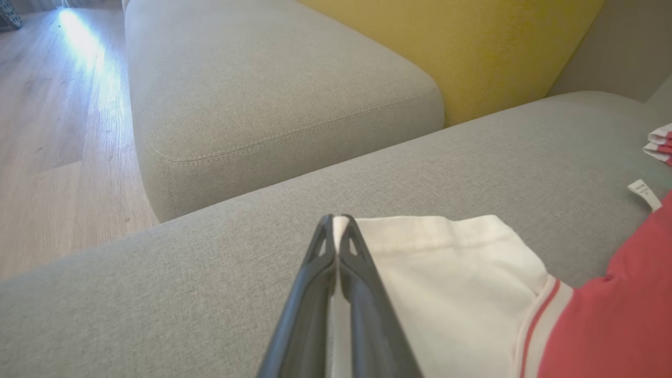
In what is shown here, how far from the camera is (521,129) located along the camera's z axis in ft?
1.100

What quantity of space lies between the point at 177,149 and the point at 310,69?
10.45 inches

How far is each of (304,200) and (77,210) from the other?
2.687 feet

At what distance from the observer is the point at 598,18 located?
0.513 m

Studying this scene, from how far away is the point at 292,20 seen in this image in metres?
0.654

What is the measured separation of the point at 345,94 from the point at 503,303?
37.6 centimetres

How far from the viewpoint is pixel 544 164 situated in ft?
0.906

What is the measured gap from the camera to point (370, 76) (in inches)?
18.44

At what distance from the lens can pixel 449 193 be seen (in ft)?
0.795

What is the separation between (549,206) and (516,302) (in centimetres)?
13.1

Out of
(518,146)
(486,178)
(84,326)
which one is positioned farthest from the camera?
(518,146)

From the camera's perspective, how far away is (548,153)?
293mm

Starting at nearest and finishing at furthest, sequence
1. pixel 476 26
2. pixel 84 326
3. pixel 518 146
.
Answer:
pixel 84 326 < pixel 518 146 < pixel 476 26

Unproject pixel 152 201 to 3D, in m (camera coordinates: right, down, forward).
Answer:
(-0.268, 0.001, 0.370)

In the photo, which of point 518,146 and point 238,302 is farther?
point 518,146

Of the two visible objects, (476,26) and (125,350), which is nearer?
(125,350)

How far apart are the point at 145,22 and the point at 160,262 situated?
2.527 ft

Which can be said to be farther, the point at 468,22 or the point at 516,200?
the point at 468,22

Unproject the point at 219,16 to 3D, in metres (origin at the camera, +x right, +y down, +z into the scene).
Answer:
(-0.302, -0.480, 0.650)

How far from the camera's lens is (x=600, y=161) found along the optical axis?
0.283 m

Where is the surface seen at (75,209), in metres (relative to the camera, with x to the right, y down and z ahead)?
(-0.728, 0.026, 0.688)

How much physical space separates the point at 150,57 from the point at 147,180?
309 mm

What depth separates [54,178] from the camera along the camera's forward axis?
0.754 m
